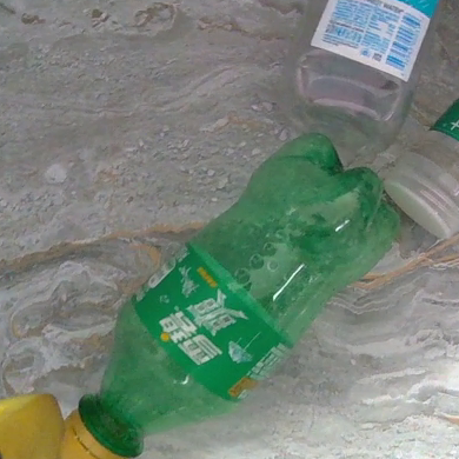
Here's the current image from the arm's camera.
[request] For the cap at (91, 444) to have a smaller x coordinate than the green bottle at (244, 303), which way must the x-axis increase across the image: left or right?
A: right
B: left
[reply] A
[request] A person faces the camera. To push the green bottle at (244, 303) toward the cap at (91, 444), which way should they slide it, their left or right?
A: left
B: right
[reply] B
[request] If a scanner read this picture from top to bottom, which of the green bottle at (244, 303) or the cap at (91, 444) would get scanned last?
A: the green bottle
B: the cap
[reply] B
